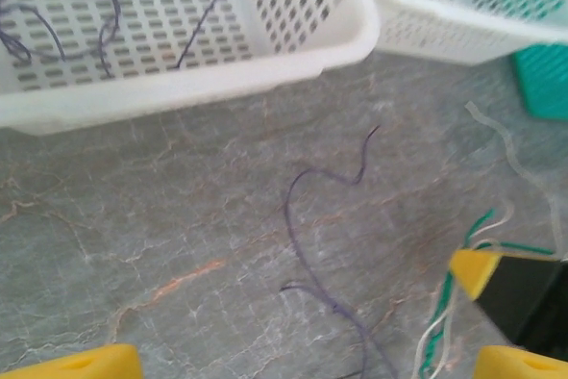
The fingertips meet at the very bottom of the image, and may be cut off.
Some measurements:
gripper pushed 0.2 m where it points... still short of the white basket at (262, 39)?
A. Yes
B. No
Answer: A. Yes
How big is the sideways gap from the hand to the white basket at (262, 39), and which way?
A. right 0.04 m
B. left 0.04 m
Answer: B. left 0.04 m
Which direction along the image's vertical axis must the gripper shift to point at the white basket at (262, 39)?
A. up
B. down
Answer: A. up
